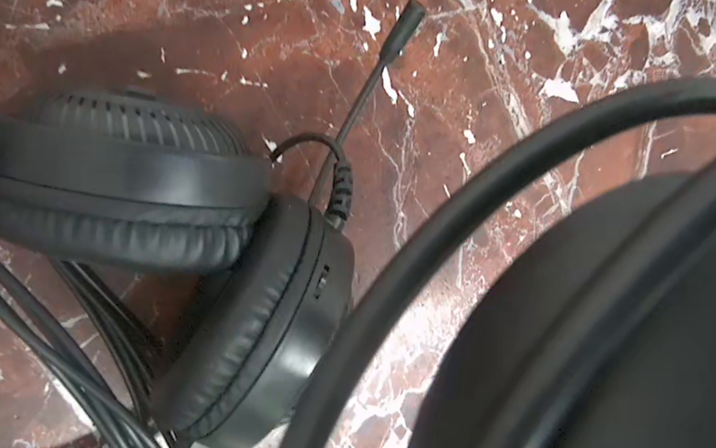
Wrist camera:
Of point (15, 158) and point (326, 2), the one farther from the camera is point (326, 2).
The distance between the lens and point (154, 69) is 0.292 m.
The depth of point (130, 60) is 0.288 m.
